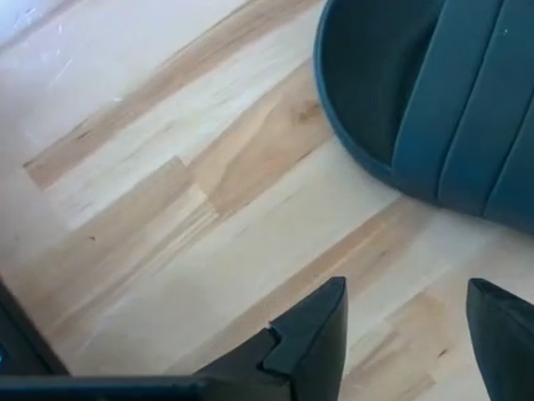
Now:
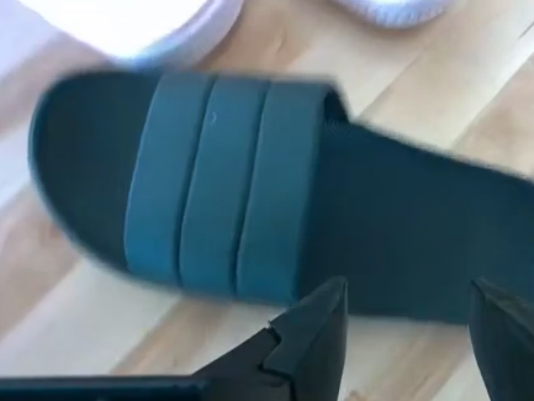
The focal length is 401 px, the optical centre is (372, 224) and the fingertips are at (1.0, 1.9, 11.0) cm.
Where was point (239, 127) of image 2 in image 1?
[529, 43]
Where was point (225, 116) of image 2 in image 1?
[515, 31]
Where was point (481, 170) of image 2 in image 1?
out of view
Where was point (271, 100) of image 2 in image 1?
out of view
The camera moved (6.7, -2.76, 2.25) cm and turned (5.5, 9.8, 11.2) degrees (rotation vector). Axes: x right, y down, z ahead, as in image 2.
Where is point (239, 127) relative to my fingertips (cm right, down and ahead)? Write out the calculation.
Match in image 1: (529, 43)
Lens distortion: small
Corrected for the turn = (529, 43) rotated by (-5.5, -9.8, -11.2) degrees = (419, 76)
Parallax in x = 419 - 239 = 180 px
Pixels from centre = 419 - 372 = 47 px
Depth = (focal length · move right - pixels from centre · move ahead) / parallax = (401 · 6.7 - 47 · 2.25) / 180 = (2686.7 - 105.75) / 180 = 2580.95 / 180 = 14.3 cm
Right of the camera = (x - centre x) · depth / focal length = (239 - 372) · 14.3 / 401 = -4.7 cm
Down from the camera = (y - centre y) · depth / focal length = (127 - 224) · 14.3 / 401 = -3.5 cm
From the fingertips = (right, down, depth) - fingertips = (-4.7, -3.5, 14.3) - (1.0, 1.9, 11.0) = (-5.7, -5.4, 3.3) cm
Would the fingertips close on that exact spot? no
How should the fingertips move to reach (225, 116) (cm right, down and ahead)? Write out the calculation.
Match in image 1: (515, 31)
Lens distortion: small
Corrected for the turn = (515, 31) rotated by (-5.5, -9.8, -11.2) degrees = (405, 67)
Parallax in x = 405 - 225 = 180 px
Pixels from centre = 405 - 372 = 33 px
Depth = (focal length · move right - pixels from centre · move ahead) / parallax = (401 · 6.7 - 33 · 2.25) / 180 = (2686.7 - 74.25) / 180 = 2612.45 / 180 = 14.5 cm
Right of the camera = (x - centre x) · depth / focal length = (225 - 372) · 14.5 / 401 = -5.3 cm
Down from the camera = (y - centre y) · depth / focal length = (116 - 224) · 14.5 / 401 = -3.9 cm
From the fingertips = (right, down, depth) - fingertips = (-5.3, -3.9, 14.5) - (1.0, 1.9, 11.0) = (-6.3, -5.8, 3.5) cm
Would the fingertips close on that exact spot? no
